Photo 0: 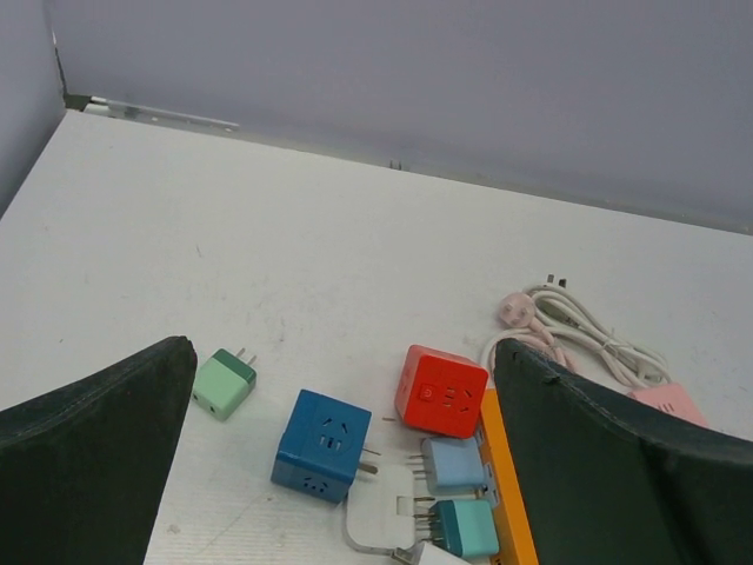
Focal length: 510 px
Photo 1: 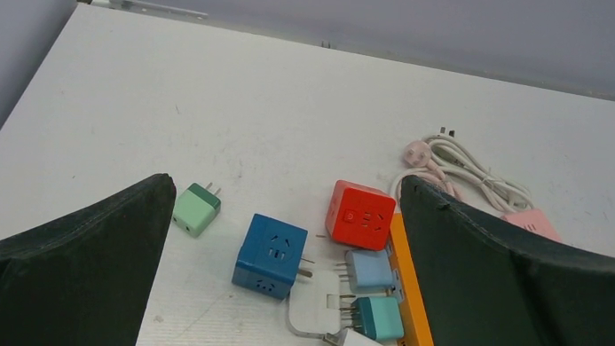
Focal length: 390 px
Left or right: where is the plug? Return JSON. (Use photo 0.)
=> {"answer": "left"}
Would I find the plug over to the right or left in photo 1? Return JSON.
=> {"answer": "left"}
